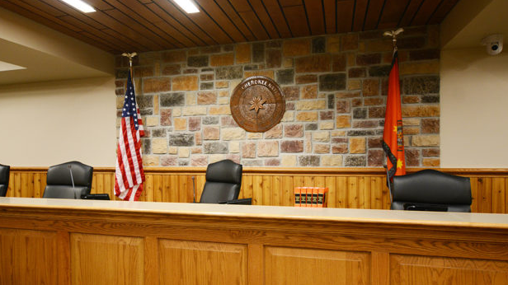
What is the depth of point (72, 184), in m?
3.146
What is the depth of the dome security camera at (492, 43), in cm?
307.6
